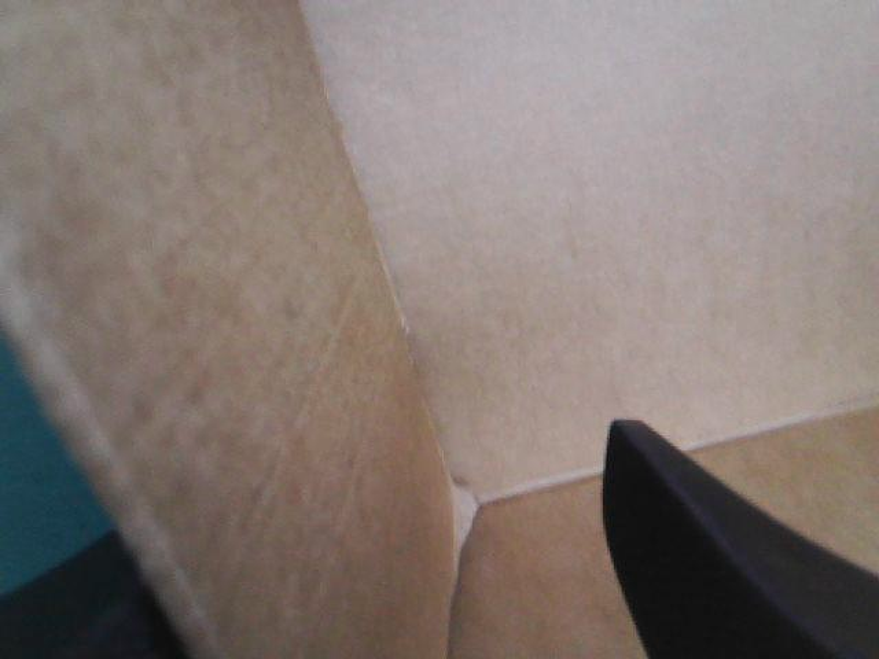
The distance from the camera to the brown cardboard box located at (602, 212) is 19.4 cm.
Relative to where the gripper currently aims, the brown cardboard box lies 4.7 cm to the right and 2.6 cm up.
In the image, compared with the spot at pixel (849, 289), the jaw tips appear lower.
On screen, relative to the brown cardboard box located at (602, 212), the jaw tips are lower.
